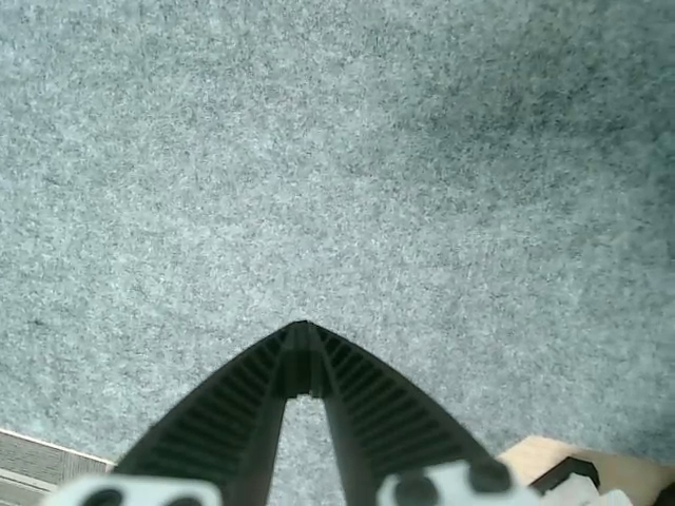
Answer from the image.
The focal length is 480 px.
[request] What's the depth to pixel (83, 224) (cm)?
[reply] Its depth is about 24.8 centimetres.
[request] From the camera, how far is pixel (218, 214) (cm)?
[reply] 23.8 centimetres.
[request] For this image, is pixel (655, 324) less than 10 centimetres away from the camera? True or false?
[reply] false
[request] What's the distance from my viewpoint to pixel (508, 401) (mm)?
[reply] Its depth is about 241 millimetres.
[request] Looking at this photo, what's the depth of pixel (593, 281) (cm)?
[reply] The depth is 22.3 centimetres.
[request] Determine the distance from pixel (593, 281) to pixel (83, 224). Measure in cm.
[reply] Close to 25.4 centimetres.
